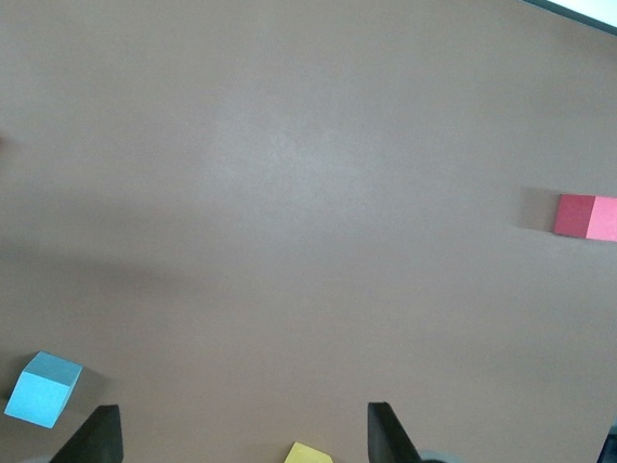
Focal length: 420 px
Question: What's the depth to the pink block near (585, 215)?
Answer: About 583 mm.

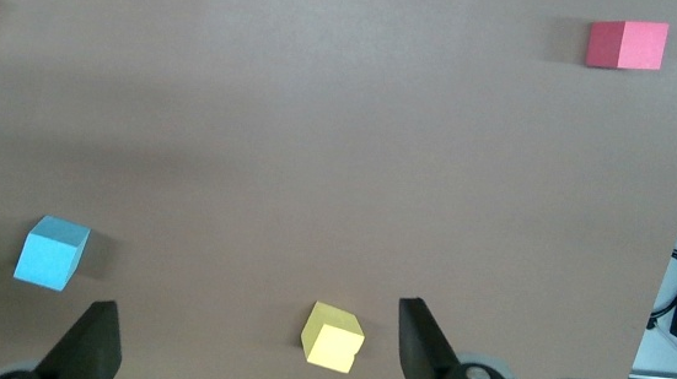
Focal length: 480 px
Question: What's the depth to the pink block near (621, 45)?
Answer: About 601 mm.

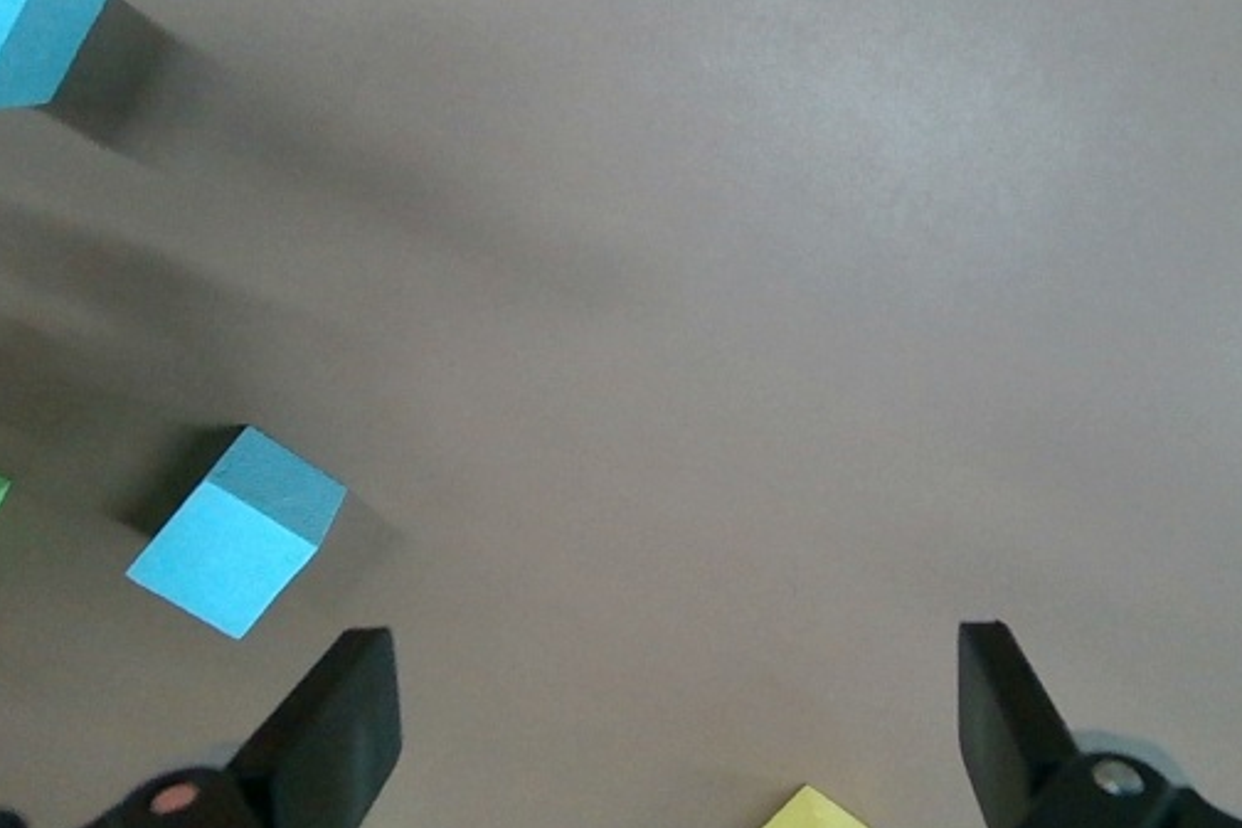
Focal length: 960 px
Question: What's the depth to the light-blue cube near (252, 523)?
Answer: About 428 mm.

